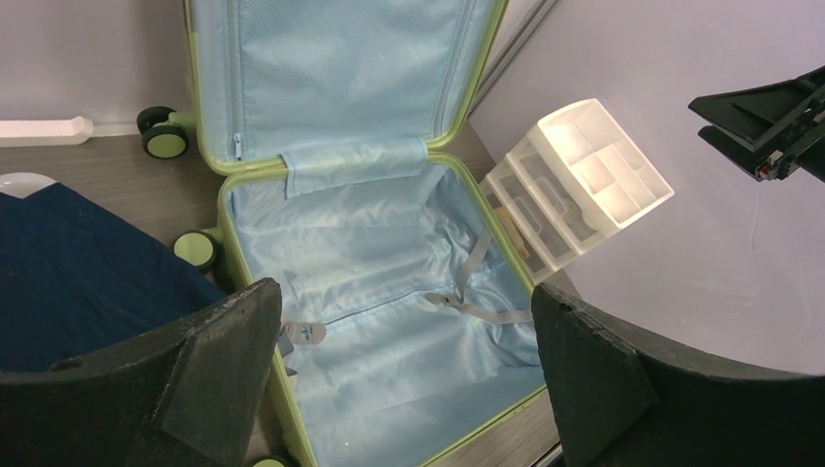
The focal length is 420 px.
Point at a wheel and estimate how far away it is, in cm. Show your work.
Location: (164, 138)
Opposite edges: (165, 125), (165, 159)
Span in pixels = 159 − 125 = 34 px
True span ≈ 4.8 cm
Distance from the camera = focal length × true span / span in pixels = 420 × 4.8 / 34 = 59.3 cm
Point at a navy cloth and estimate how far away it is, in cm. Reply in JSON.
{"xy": [95, 284], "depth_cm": 39.9}
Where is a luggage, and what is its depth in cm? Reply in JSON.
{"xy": [336, 82], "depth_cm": 57.3}
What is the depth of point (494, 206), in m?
0.86
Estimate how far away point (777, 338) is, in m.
0.69
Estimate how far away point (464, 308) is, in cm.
70.7
